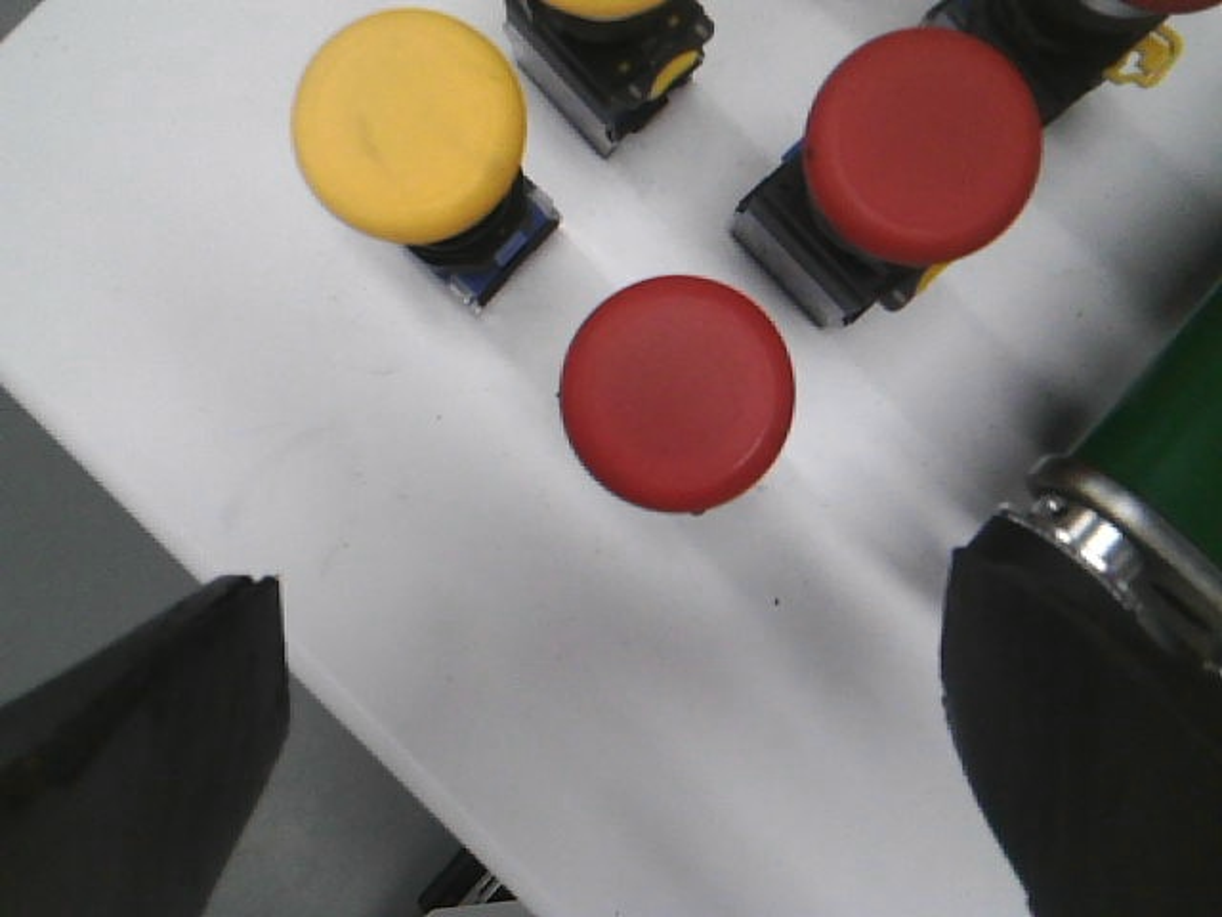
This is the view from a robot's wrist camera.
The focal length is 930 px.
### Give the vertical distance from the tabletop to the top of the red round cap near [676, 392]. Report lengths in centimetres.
7.6 cm

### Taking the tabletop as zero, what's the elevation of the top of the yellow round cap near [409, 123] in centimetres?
7.4 cm

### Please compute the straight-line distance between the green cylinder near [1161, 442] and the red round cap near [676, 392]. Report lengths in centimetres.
8.2 cm

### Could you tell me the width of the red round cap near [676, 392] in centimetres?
3.7 cm

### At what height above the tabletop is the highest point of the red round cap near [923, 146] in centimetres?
7.5 cm

